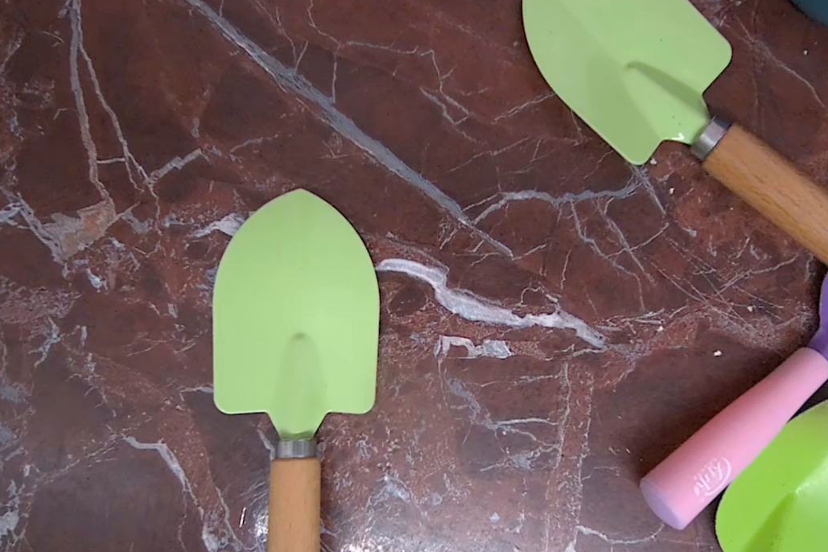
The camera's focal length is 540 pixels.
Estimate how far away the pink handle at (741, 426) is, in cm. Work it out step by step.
Real span ~ 10.5 cm
Endpoints: (655, 511), (817, 352)
Apparent span = sqrt((817 - 655)**2 + (511 - 352)**2) = 227 px
Distance = focal length * real span / apparent span = 540 * 10.5 / 227 = 25.0 cm
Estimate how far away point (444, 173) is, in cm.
25.5
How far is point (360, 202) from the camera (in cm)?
25.4
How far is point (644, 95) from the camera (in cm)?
25.2
